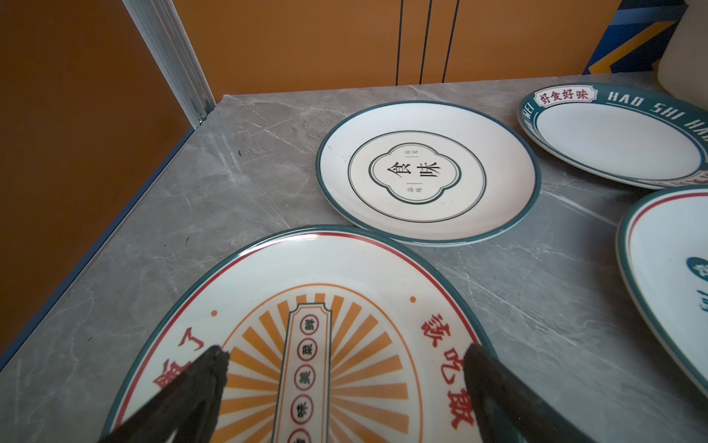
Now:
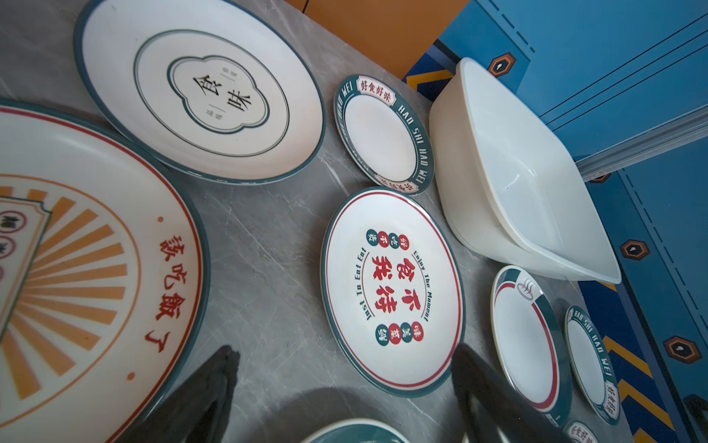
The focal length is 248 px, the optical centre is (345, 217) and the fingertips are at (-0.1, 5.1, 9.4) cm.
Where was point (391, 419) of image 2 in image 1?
out of view
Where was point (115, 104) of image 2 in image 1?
[351, 209]
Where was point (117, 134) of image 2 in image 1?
[358, 229]
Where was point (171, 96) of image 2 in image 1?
[378, 189]
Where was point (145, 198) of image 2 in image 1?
[394, 280]
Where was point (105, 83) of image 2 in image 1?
[340, 198]
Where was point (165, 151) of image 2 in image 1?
[396, 232]
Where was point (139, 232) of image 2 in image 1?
[398, 317]
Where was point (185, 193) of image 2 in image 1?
[430, 266]
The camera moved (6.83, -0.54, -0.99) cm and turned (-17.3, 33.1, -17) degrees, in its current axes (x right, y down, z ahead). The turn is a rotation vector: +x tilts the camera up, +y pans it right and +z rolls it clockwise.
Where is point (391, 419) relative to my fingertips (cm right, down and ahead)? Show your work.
Match in image 1: out of view, so can't triangulate
Estimated depth ≈ 23.2 cm
Right of the camera ≈ 4.3 cm
Down from the camera ≈ 17.7 cm
From the fingertips = (right, down, depth) − fingertips = (4.3, 17.7, 23.2) − (-0.1, 5.1, 9.4) = (4.4, 12.6, 13.8) cm
Is that point where the fingertips would close? no
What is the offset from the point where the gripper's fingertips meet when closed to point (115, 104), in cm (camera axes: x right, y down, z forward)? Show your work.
Match in image 1: (351, 209)
Lens distortion: small
Corrected for the turn = (351, 209) rotated by (17.3, -33.1, 17) degrees = (204, 99)
Shift in x = 204 − 115 = 89 px
Pixels from centre = 204 − 345 = -141 px
Depth = (focal length × move right − pixels from centre × move ahead) ÷ shift = (248 × 6.83 − (-141) × (-0.99)) ÷ 89 = (1693.84 − 139.59) ÷ 89 = 1554.25 ÷ 89 = 17.5 cm
Right of the camera ≈ -16.2 cm
Down from the camera ≈ -7.4 cm
From the fingertips = (right, down, depth) − fingertips = (-16.2, -7.4, 17.5) − (-0.1, 5.1, 9.4) = (-16.1, -12.5, 8.1) cm
Is that point where the fingertips would close? no
